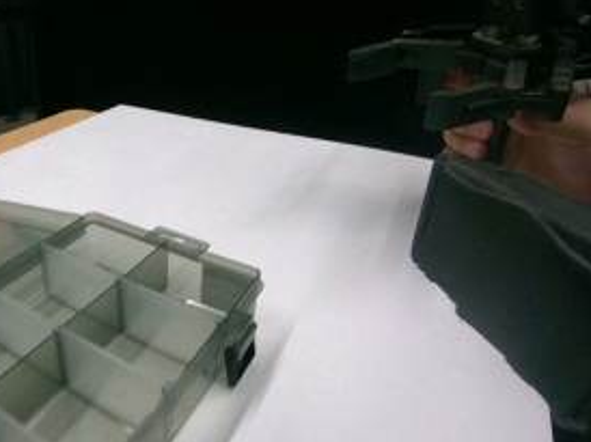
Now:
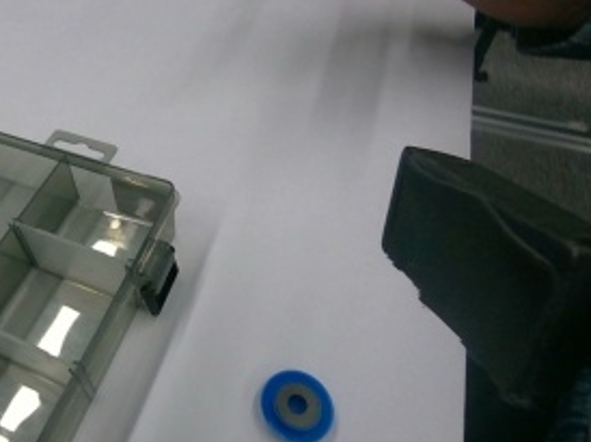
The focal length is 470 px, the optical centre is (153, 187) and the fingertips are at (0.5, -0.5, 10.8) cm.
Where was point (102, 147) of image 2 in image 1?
[196, 243]
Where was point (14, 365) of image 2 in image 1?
[94, 409]
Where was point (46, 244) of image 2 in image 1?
[143, 303]
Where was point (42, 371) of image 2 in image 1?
[121, 416]
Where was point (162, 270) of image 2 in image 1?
[244, 341]
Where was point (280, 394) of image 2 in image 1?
out of view
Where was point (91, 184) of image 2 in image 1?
[183, 272]
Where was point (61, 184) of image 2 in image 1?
[158, 265]
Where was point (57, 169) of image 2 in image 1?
[155, 253]
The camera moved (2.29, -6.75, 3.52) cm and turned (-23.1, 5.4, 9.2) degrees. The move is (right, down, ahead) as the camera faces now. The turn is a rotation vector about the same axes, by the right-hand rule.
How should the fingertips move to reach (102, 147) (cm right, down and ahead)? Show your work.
Match in image 1: (196, 243)
Lens distortion: small
Corrected for the turn = (196, 243) rotated by (23.1, -5.4, -9.2) degrees = (145, 46)
Parallax in y = 46 - 147 = -101 px
Pixels from centre = 46 - 187 = -141 px
Depth = (focal length × move down - pixels from centre × move ahead) / parallax = (470 × (-6.75) - (-141) × 3.52) / (-101) = (-3172.5 - (-496.32)) / (-101) = -2676.18 / (-101) = 26.5 cm
Right of the camera = (x - centre x) × depth / focal length = (102 - 153) × 26.5 / 470 = -2.9 cm
Down from the camera = (y - centre y) × depth / focal length = (147 - 187) × 26.5 / 470 = -2.3 cm
Offset = (right, down, depth) - fingertips = (-2.9, -2.3, 26.5) - (0.5, -0.5, 10.8) = (-3.4, -1.8, 15.7) cm
If I closed now, would that point be between the fingertips? no
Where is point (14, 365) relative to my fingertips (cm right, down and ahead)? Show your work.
Match in image 1: (94, 409)
Lens distortion: small
Corrected for the turn = (94, 409) rotated by (23.1, -5.4, -9.2) degrees = (75, 216)
Parallax in y = 216 - 365 = -149 px
Pixels from centre = 216 - 187 = 29 px
Depth = (focal length × move down - pixels from centre × move ahead) / parallax = (470 × (-6.75) - 29 × 3.52) / (-149) = (-3172.5 - 102.08) / (-149) = -3274.58 / (-149) = 22.0 cm
Right of the camera = (x - centre x) × depth / focal length = (14 - 153) × 22.0 / 470 = -6.5 cm
Down from the camera = (y - centre y) × depth / focal length = (365 - 187) × 22.0 / 470 = 8.3 cm
Offset = (right, down, depth) - fingertips = (-6.5, 8.3, 22.0) - (0.5, -0.5, 10.8) = (-7.0, 8.8, 11.2) cm
If I closed now, would that point be between the fingertips? no
